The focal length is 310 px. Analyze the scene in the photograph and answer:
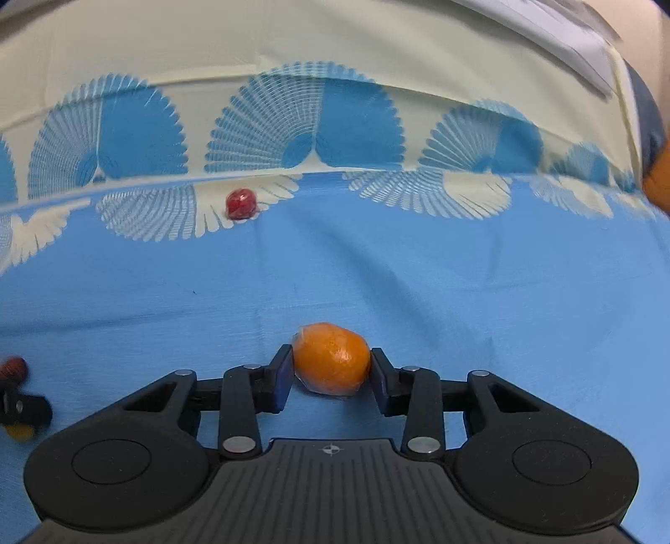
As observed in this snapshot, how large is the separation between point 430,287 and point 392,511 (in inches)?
7.38

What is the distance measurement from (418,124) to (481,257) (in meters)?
0.247

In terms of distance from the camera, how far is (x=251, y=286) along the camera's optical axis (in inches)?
8.59

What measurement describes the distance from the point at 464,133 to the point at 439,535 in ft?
1.651

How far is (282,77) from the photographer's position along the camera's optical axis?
0.332 m

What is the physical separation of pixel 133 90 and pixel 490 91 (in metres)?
0.523

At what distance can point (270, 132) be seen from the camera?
364 mm

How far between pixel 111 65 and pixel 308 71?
0.272 metres

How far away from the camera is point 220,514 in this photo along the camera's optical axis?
37 millimetres

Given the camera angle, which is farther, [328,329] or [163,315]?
[163,315]

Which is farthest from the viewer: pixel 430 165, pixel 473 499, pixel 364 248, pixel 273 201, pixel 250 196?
pixel 430 165

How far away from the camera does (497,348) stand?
169 millimetres

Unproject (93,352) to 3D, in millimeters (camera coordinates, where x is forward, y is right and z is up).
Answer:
(160, -160, -48)

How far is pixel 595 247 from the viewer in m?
0.292

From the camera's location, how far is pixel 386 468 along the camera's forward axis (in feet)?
0.166

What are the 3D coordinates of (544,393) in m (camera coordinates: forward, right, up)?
(0.142, 0.122, -0.065)

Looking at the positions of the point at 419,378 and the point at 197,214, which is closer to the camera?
the point at 419,378

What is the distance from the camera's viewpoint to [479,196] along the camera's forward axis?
365 mm

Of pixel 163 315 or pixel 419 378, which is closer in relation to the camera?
pixel 419 378

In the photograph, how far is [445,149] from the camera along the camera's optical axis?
1.396 feet

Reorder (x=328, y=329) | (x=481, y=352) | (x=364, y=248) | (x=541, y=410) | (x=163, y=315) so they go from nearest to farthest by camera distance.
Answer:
1. (x=541, y=410)
2. (x=328, y=329)
3. (x=481, y=352)
4. (x=163, y=315)
5. (x=364, y=248)

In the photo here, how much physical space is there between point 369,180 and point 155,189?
0.272 metres

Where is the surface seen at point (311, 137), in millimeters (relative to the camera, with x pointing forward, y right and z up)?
(379, -29, 188)
